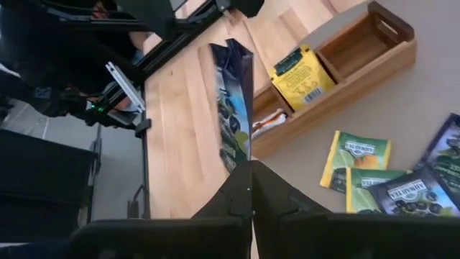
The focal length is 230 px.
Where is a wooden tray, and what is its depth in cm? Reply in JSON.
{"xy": [368, 52], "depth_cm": 32.1}
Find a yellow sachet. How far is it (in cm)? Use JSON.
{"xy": [302, 81], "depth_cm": 32.6}
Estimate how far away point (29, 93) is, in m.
0.675
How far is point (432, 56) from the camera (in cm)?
28.1
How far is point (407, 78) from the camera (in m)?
0.288
